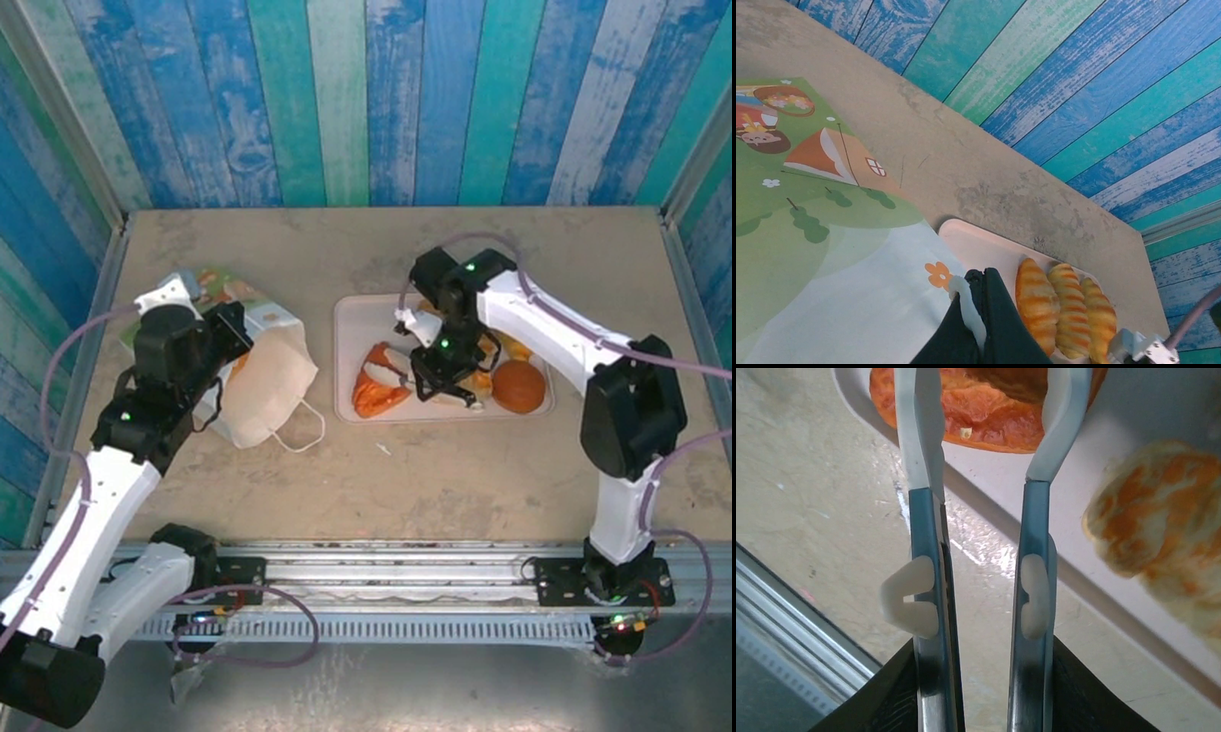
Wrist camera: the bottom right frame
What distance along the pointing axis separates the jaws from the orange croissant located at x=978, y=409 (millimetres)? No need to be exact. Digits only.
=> 82
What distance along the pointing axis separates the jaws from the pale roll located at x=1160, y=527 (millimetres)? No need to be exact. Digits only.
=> 41
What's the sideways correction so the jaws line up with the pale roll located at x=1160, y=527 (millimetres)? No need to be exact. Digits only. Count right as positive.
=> 71
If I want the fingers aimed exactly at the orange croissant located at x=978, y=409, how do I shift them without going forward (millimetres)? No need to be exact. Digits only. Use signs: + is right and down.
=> (-3, -66)
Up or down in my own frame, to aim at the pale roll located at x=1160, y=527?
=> up
